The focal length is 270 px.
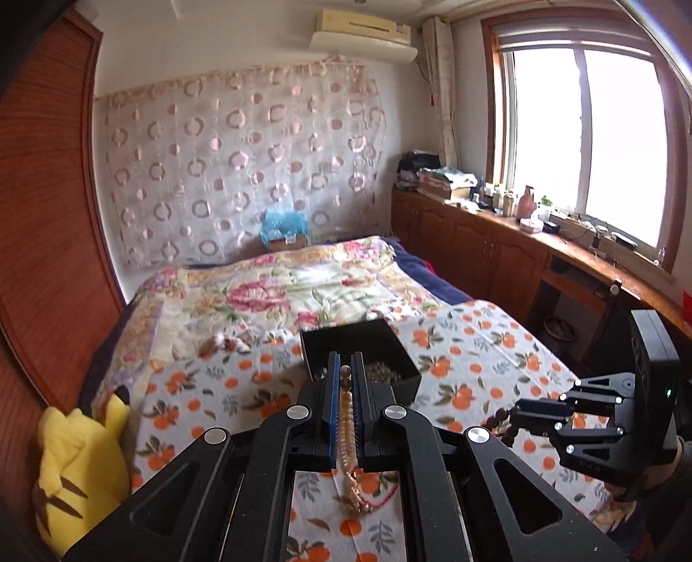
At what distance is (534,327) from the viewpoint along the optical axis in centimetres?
131.6

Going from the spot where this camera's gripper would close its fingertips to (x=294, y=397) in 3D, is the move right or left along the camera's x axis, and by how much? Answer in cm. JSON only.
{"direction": "left", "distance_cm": 6.8}

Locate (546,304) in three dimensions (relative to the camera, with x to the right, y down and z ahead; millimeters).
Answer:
(1196, 61, 1254)

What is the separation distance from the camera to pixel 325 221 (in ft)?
7.027

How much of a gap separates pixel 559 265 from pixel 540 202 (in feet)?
1.620

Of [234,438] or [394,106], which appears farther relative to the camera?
[394,106]

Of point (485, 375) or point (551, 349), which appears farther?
point (551, 349)

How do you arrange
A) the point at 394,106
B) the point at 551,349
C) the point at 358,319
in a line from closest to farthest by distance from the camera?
the point at 358,319, the point at 551,349, the point at 394,106

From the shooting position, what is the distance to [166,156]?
141.9 cm

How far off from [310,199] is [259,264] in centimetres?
93.1

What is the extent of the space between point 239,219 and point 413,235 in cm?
140.8

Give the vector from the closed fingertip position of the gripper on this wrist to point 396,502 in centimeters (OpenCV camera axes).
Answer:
(5.3, 18.1, 8.0)

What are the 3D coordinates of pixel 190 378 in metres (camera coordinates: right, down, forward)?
(-0.241, 0.131, 0.350)

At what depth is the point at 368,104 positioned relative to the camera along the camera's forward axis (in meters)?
1.771

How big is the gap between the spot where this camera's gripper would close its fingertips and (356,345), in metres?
0.268

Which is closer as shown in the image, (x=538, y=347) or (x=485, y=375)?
(x=485, y=375)

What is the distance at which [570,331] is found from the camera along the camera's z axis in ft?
3.961

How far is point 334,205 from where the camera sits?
6.911 ft

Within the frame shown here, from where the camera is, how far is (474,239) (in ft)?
4.971

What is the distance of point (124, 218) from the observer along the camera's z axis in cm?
146.6

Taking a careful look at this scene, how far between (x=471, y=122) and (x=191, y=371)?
2317 millimetres

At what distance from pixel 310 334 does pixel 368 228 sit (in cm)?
204.8

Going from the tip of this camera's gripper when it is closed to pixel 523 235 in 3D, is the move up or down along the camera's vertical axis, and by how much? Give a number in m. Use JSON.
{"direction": "up", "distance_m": 0.347}

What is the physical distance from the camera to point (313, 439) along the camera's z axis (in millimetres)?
71

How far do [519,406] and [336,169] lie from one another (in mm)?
2103

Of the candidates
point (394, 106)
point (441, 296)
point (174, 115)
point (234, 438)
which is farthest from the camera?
point (394, 106)

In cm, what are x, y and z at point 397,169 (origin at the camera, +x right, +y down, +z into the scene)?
(46.5, -110.9, 215.7)
